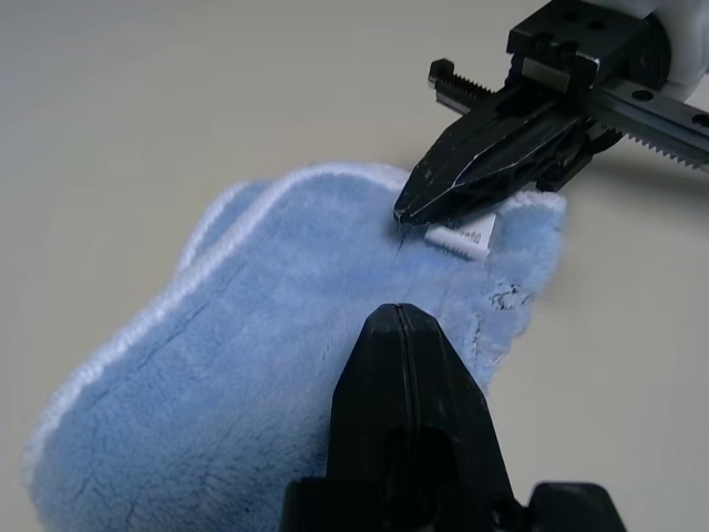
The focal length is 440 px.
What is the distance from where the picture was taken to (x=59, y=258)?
8.45 inches

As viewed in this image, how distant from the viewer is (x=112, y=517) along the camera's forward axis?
0.356ft

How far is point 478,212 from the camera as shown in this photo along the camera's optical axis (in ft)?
0.609

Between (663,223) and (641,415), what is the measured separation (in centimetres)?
11.6

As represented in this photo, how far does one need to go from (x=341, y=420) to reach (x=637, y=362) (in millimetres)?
149

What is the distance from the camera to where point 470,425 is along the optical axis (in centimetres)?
7.7

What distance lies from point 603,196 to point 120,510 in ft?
0.843

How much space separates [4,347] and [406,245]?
172 mm

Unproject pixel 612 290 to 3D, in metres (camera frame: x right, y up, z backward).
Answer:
(0.117, -0.009, -0.198)

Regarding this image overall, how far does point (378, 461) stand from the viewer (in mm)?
68

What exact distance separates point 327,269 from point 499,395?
0.264ft

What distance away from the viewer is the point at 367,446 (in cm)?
7.2

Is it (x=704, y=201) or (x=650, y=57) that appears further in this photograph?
(x=704, y=201)

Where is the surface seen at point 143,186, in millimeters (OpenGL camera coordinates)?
(-122, 49, -251)

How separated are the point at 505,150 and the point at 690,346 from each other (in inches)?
4.45

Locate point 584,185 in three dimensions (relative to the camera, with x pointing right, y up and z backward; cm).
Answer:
(13.0, 4.8, -24.6)

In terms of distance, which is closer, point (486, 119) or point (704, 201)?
point (486, 119)

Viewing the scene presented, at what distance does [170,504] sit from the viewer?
10.9cm

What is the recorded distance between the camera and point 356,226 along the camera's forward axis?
0.171 meters

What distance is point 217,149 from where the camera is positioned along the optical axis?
10.82 inches
